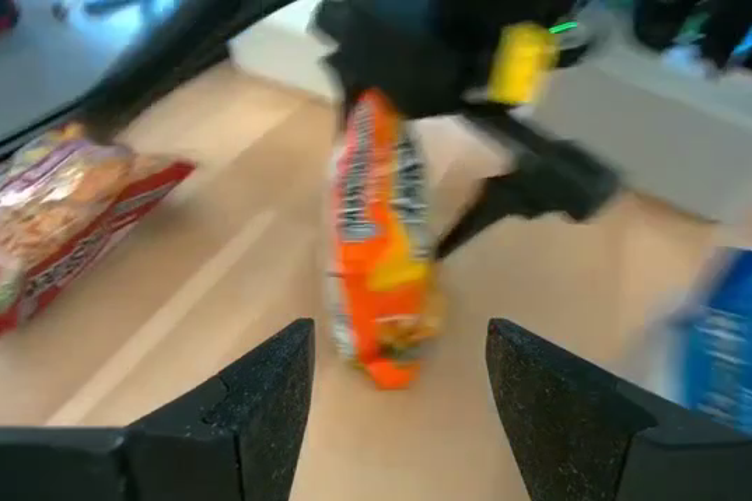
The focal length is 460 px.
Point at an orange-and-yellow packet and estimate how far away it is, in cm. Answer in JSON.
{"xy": [383, 281], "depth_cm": 20.0}
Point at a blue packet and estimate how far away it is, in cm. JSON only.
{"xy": [740, 379], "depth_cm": 13.1}
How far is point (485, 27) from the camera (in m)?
0.18
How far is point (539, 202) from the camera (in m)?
0.21
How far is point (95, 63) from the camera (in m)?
2.02
